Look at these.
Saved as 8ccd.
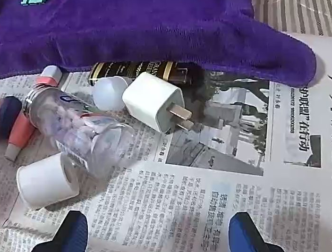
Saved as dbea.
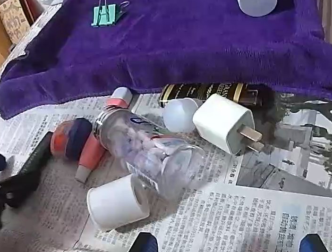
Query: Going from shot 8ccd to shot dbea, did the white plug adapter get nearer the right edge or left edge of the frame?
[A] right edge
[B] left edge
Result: [A] right edge
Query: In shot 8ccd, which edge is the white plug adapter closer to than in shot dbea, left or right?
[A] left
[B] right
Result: [A] left
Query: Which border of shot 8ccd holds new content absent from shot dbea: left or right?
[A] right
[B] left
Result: [A] right
